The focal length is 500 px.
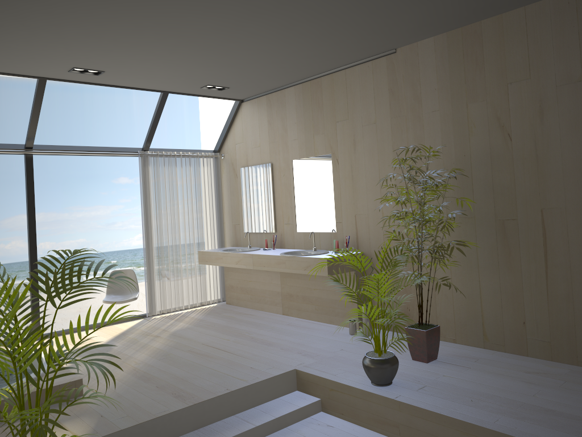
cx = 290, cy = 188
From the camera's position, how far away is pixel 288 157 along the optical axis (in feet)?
20.0

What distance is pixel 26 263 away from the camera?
1468cm

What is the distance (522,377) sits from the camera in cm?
355

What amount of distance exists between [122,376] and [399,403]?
2.23 metres

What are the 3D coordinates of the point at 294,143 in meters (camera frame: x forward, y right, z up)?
(6.00, 0.04, 0.54)

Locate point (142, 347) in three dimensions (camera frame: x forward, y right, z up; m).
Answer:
(4.94, -1.46, -1.57)

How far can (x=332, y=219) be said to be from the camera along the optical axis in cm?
557

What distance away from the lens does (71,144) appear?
15.5m

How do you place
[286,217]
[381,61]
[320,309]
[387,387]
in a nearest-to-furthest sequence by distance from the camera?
[387,387]
[381,61]
[320,309]
[286,217]

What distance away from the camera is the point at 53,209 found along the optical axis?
15.2 metres

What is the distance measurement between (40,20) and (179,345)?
314 cm

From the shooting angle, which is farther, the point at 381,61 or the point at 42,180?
the point at 42,180

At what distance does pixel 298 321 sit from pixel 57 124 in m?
12.6

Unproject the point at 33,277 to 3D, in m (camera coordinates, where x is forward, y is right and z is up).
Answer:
(5.54, -2.84, -0.99)

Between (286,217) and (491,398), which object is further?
(286,217)

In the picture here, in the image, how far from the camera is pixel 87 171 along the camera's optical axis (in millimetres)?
15683

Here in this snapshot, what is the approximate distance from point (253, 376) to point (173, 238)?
306 centimetres

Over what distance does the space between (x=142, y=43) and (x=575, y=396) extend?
4.12 metres

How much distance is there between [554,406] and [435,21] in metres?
2.95

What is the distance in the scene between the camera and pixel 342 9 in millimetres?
3781

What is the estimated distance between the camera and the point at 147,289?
20.7 ft

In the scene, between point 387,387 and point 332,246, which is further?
point 332,246

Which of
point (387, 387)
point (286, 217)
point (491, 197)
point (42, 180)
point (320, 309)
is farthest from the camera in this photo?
point (42, 180)
